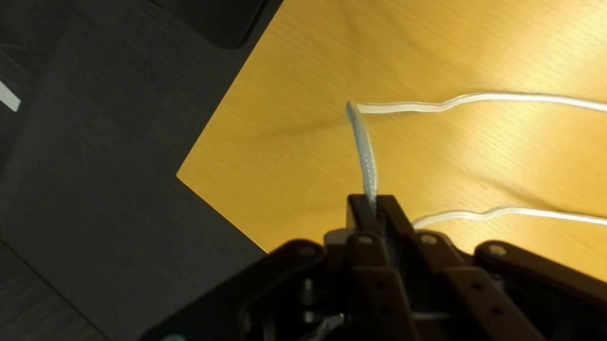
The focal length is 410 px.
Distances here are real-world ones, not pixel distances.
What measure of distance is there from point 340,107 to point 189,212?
48.77 inches

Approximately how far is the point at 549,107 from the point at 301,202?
0.248 meters

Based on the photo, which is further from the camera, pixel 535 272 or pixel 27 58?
pixel 27 58

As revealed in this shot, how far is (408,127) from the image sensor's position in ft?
1.295

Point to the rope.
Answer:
[544, 96]

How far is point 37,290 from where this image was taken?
72.13 inches

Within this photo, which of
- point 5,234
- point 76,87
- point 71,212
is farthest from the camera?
point 5,234

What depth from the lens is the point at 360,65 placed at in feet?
1.284

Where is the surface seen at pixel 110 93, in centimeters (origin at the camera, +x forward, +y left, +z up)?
(149.5, 70.4, 28.1)

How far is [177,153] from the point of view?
1.479m

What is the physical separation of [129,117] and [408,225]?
5.025ft

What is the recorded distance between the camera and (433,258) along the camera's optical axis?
118 millimetres

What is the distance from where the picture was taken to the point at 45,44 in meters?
1.524

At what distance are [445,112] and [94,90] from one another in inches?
57.85

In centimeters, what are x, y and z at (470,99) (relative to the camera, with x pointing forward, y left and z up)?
(37.1, -14.9, 6.4)

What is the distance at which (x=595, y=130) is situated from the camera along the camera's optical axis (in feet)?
1.149

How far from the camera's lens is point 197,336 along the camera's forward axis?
0.285 ft

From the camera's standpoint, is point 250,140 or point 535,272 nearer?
point 535,272
